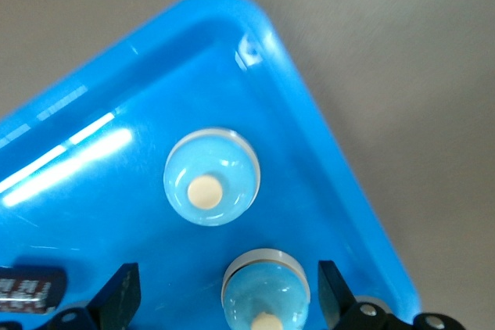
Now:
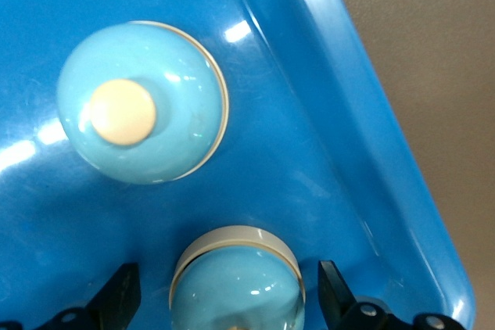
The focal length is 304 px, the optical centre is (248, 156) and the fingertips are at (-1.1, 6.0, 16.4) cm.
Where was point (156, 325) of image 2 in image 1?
[210, 313]
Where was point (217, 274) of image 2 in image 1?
[253, 280]
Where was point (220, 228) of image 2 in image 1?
[254, 250]
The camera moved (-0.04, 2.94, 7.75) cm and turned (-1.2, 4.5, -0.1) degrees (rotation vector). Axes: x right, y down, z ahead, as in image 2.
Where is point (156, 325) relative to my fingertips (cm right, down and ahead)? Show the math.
Same point in image 1: (210, 313)
Lens distortion: small
Without the rotation = (210, 313) rotated by (1.2, -4.5, 0.1) degrees = (186, 307)
Parallax in x = 186 - 156 = 30 px
Pixels from centre = 186 - 248 = -62 px
Depth = (focal length * move right - pixels from centre * move ahead) / parallax = (304 * (-0.04) - (-62) * 7.75) / 30 = (-12.16 - (-480.5)) / 30 = 468.34 / 30 = 15.6 cm
Right of the camera: about -4.8 cm
Down from the camera: about 8.8 cm
Offset = (right, down, depth) - fingertips = (-4.8, 8.8, 15.6) - (-1.1, 6.0, 16.4) = (-3.7, 2.8, -0.8) cm
Is that point where the fingertips would close? no
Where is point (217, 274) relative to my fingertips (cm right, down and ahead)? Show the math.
Same point in image 1: (253, 280)
Lens distortion: small, but the point shifts too little to triangulate reliably
Depth by eye: about 12.3 cm
Right of the camera = (x - centre x) * depth / focal length = (217 - 248) * 12.3 / 304 = -1.3 cm
Down from the camera = (y - centre y) * depth / focal length = (274 - 156) * 12.3 / 304 = 4.8 cm
Offset = (right, down, depth) - fingertips = (-1.3, 4.8, 12.3) - (-1.1, 6.0, 16.4) = (-0.2, -1.2, -4.1) cm
Is that point where the fingertips would close? maybe
